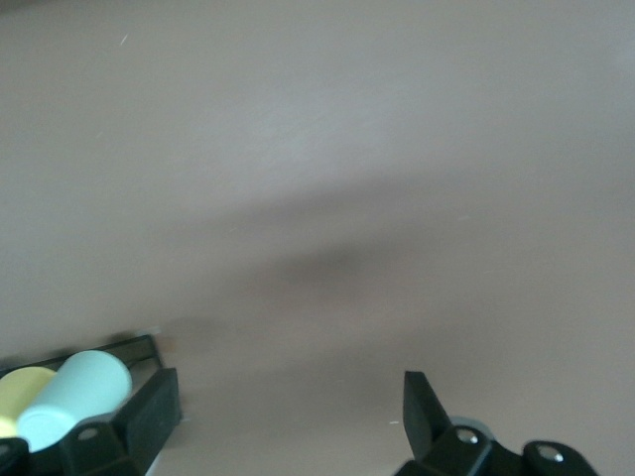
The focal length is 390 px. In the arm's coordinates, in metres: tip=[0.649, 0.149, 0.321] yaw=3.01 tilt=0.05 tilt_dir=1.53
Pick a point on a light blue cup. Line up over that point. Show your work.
Light blue cup: at (91, 384)
Where the gripper would land: (307, 245)
Offset right in the picture ≈ -0.215 m
Offset up in the picture ≈ -0.116 m
Picture right, in the arm's axes = (cos(yaw), sin(yaw)) = (cos(3.01), sin(3.01)) = (-0.991, 0.131)
Picture up, in the arm's axes = (-sin(yaw), cos(yaw)) = (-0.131, -0.991)
Move = offset right · picture right + offset up · picture up = -0.215 · (-0.991, 0.131) + (-0.116) · (-0.131, -0.991) = (0.228, 0.087) m
Target = tip + move = (0.649, 0.149) + (0.228, 0.087) = (0.877, 0.236) m
Distance to move = √(0.228² + 0.087²) = 0.244 m
Lined up before moving (within 0.02 m)? 0.244 ≥ 0.02, so no
